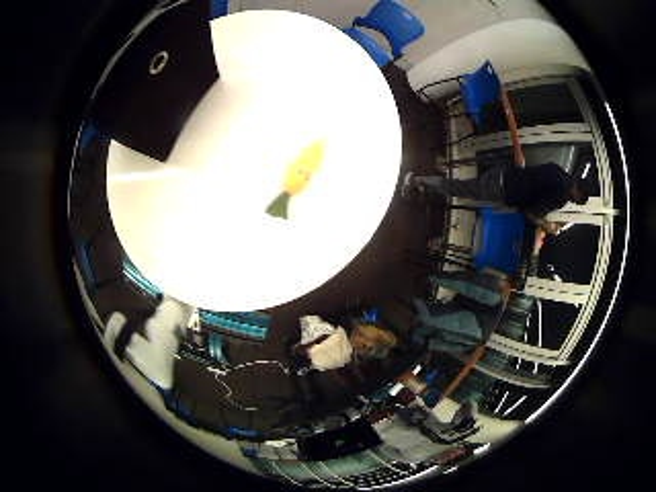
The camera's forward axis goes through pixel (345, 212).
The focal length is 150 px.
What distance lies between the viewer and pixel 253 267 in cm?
32.6

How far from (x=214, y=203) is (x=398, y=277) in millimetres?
1771

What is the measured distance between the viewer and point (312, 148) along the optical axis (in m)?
0.342

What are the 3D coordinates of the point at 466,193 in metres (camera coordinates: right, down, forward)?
(0.978, -0.114, 1.039)

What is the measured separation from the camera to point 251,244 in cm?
32.6

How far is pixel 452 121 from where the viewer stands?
6.574ft

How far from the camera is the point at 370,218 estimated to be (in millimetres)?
473

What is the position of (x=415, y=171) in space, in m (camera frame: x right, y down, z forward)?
(0.796, -0.421, 1.649)

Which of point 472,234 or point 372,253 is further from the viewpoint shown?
point 472,234

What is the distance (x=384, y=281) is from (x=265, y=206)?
4.957 feet

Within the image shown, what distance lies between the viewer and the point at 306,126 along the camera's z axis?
383 mm

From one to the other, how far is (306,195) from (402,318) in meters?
2.095

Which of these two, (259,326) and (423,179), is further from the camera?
(423,179)

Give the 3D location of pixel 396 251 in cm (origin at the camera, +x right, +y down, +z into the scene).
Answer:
(54.0, 46.3, 155.5)

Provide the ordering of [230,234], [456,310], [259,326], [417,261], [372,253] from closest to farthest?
[230,234]
[259,326]
[456,310]
[372,253]
[417,261]

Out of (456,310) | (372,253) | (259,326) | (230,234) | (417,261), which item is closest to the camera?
(230,234)

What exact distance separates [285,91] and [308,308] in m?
1.424

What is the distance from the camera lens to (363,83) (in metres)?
0.452

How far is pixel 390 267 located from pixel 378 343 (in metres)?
0.801

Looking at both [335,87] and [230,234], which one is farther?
[335,87]

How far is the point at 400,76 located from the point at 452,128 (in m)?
1.176

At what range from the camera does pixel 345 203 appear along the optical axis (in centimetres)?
43.8

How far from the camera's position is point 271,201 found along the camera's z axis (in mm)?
350
